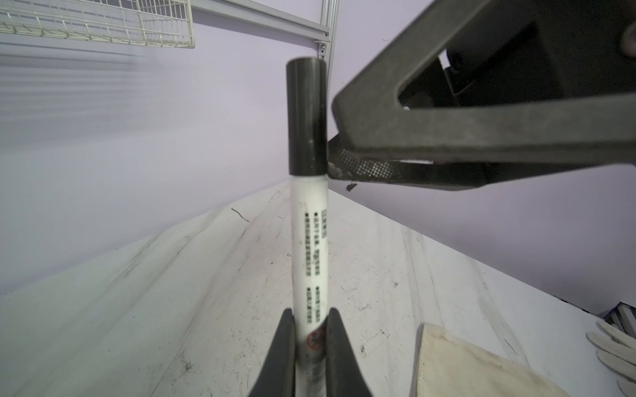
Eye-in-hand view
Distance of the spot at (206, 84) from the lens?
around 421mm
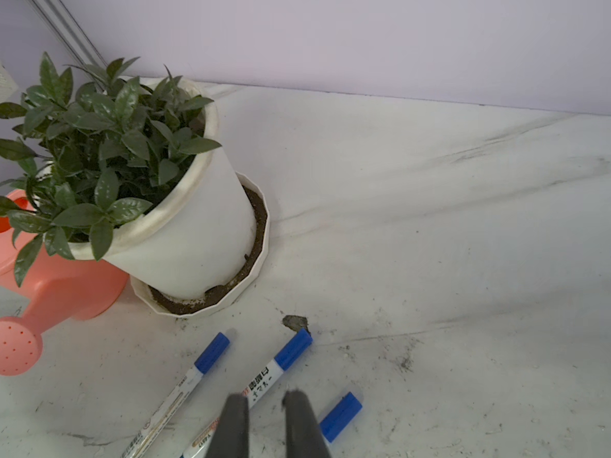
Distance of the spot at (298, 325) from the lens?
around 310mm
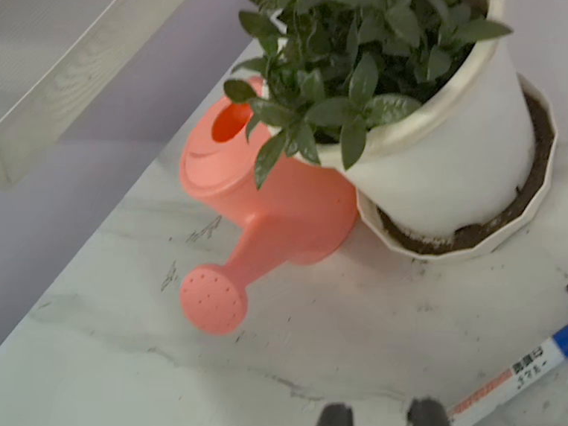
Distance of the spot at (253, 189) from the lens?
around 357mm
